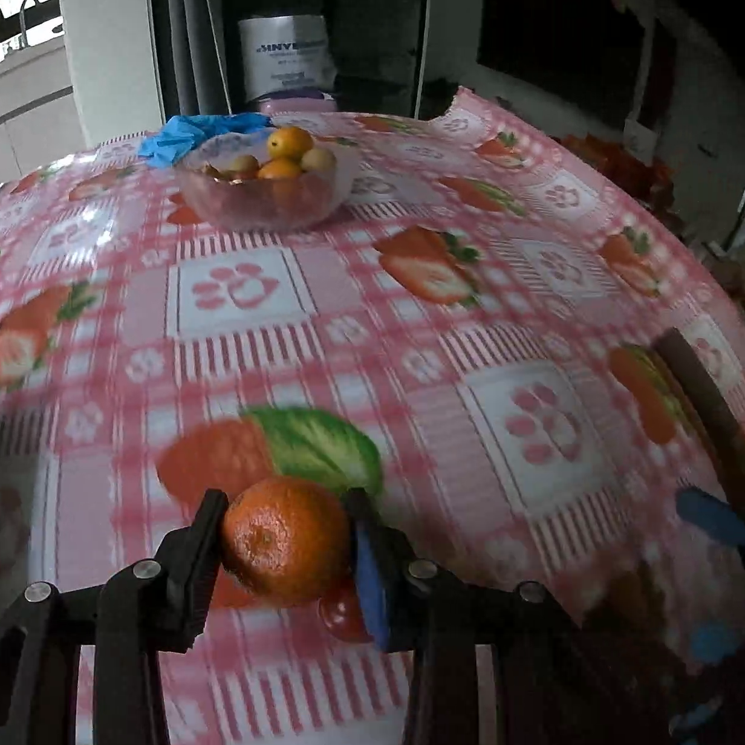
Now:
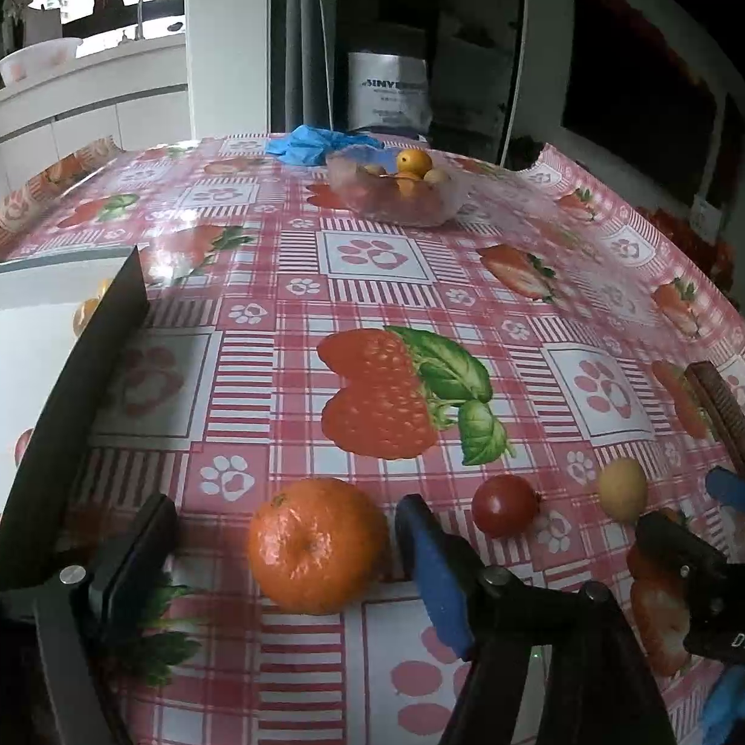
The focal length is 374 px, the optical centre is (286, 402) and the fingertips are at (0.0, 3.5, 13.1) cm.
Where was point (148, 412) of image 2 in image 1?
[6, 573]
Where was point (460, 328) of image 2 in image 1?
[343, 384]
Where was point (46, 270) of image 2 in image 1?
out of view
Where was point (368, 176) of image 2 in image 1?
[220, 182]
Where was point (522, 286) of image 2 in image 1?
[433, 288]
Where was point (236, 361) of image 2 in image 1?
[73, 500]
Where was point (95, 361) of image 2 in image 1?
out of view
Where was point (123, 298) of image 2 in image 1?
out of view
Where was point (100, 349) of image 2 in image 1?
out of view
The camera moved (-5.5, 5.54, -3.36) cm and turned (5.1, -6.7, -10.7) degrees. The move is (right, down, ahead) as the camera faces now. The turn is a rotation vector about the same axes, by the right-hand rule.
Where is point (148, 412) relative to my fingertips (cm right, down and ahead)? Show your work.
Same point in image 1: (6, 573)
Lens distortion: too large to triangulate
Estimated depth ≈ 15.3 cm
Right of the camera ≈ -5.9 cm
Down from the camera ≈ 0.4 cm
From the fingertips = (right, down, depth) − fingertips = (-5.9, 0.4, 15.3) − (0.0, 3.5, 13.1) = (-5.9, -3.1, 2.2) cm
Between the fingers? no
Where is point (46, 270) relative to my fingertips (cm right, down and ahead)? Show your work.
Same point in image 1: out of view, so can't triangulate
Estimated depth ≈ 18.5 cm
Right of the camera ≈ -14.8 cm
Down from the camera ≈ -8.2 cm
From the fingertips = (right, down, depth) − fingertips = (-14.8, -8.2, 18.5) − (0.0, 3.5, 13.1) = (-14.8, -11.7, 5.4) cm
Between the fingers? no
